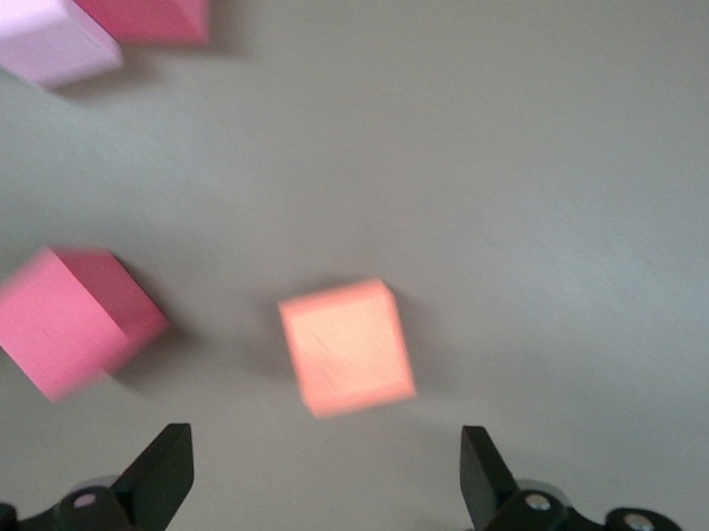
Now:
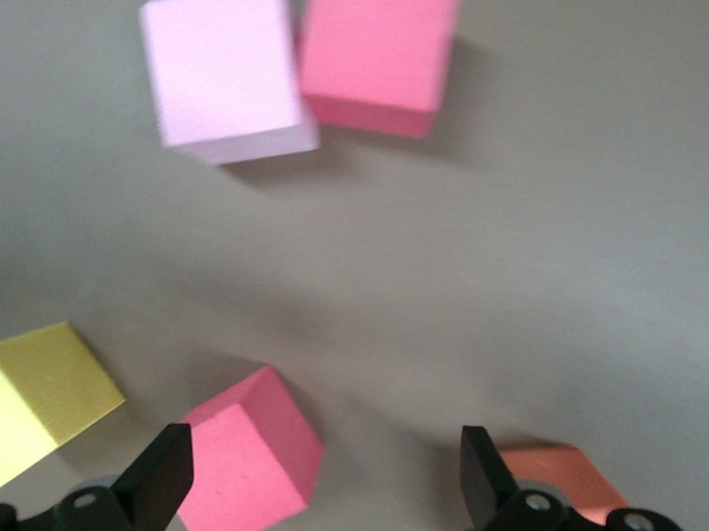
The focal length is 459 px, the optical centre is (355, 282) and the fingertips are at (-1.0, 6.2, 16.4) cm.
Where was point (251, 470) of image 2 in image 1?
[76, 313]
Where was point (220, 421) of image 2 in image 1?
[43, 274]
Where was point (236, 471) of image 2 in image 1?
[61, 314]
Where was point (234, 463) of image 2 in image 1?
[59, 307]
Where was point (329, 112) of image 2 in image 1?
[107, 19]
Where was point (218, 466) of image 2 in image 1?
[44, 311]
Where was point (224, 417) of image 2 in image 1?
[47, 270]
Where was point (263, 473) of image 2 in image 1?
[87, 315]
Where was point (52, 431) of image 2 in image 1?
out of view
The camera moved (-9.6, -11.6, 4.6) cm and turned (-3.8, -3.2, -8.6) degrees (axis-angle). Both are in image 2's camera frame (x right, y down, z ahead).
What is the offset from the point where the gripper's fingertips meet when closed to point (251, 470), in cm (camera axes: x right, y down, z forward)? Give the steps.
Same point in image 1: (76, 313)
Lens distortion: small
Without the rotation = (76, 313) rotated by (3.8, 3.2, 8.6) degrees = (111, 243)
Parallax in y = 243 - 470 = -227 px
Pixels from centre = 243 - 282 = -39 px
Depth = (focal length · move down - pixels from centre · move ahead) / parallax = (459 · (-11.6) - (-39) · 4.6) / (-227) = (-5324.4 - (-179.4)) / (-227) = -5145 / (-227) = 22.7 cm
Right of the camera = (x - centre x) · depth / focal length = (251 - 355) · 22.7 / 459 = -5.1 cm
Down from the camera = (y - centre y) · depth / focal length = (470 - 282) · 22.7 / 459 = 9.3 cm
Offset = (right, down, depth) - fingertips = (-5.1, 9.3, 22.7) - (-1.0, 6.2, 16.4) = (-4.1, 3.1, 6.3) cm
Between the fingers? no
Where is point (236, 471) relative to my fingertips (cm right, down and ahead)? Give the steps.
Same point in image 1: (61, 314)
Lens distortion: small
Without the rotation = (61, 314) rotated by (3.8, 3.2, 8.6) degrees = (97, 242)
Parallax in y = 242 - 471 = -229 px
Pixels from centre = 242 - 282 = -40 px
Depth = (focal length · move down - pixels from centre · move ahead) / parallax = (459 · (-11.6) - (-40) · 4.6) / (-229) = (-5324.4 - (-184)) / (-229) = -5140.4 / (-229) = 22.4 cm
Right of the camera = (x - centre x) · depth / focal length = (236 - 355) · 22.4 / 459 = -5.8 cm
Down from the camera = (y - centre y) · depth / focal length = (471 - 282) · 22.4 / 459 = 9.2 cm
Offset = (right, down, depth) - fingertips = (-5.8, 9.2, 22.4) - (-1.0, 6.2, 16.4) = (-4.8, 3.0, 6.0) cm
Between the fingers? no
